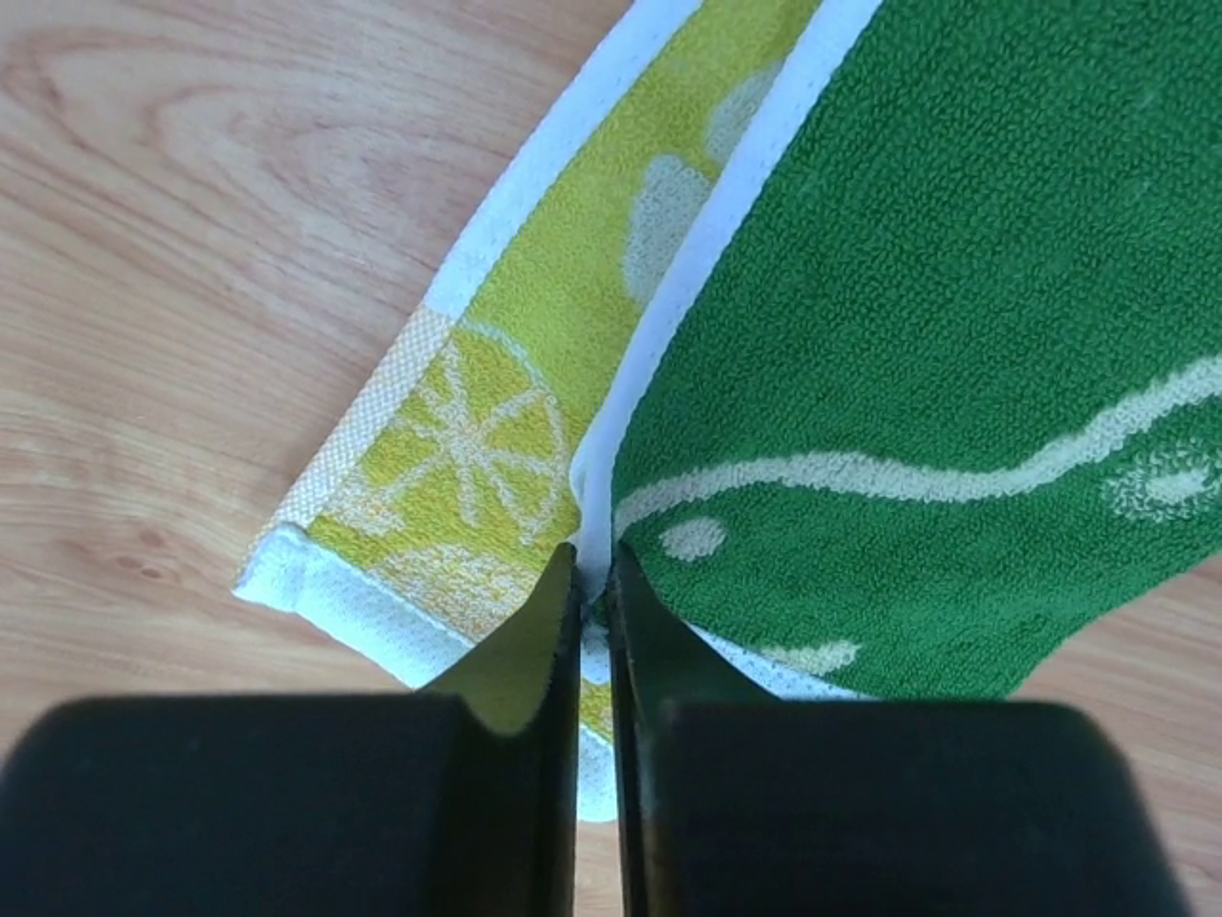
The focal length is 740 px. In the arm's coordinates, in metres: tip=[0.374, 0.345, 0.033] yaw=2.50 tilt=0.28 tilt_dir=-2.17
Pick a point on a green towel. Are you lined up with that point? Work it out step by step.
Green towel: at (923, 440)
Where the gripper would land: (597, 545)
Offset right in the image ≈ 0.058 m
Offset up in the image ≈ 0.029 m
Image right, in the arm's axes = (cos(yaw), sin(yaw)) = (cos(2.50), sin(2.50)) = (-0.801, 0.598)
Image up, in the arm's axes = (-sin(yaw), cos(yaw)) = (-0.598, -0.801)
Move = offset right * image right + offset up * image up = 0.058 * (-0.801, 0.598) + 0.029 * (-0.598, -0.801) = (-0.064, 0.011) m
New position = tip + move = (0.374, 0.345) + (-0.064, 0.011) = (0.310, 0.356) m
Length of the move = sqrt((-0.064)^2 + 0.011^2) = 0.065 m
Lined up (within 0.02 m)? 0.065 >= 0.02, so no
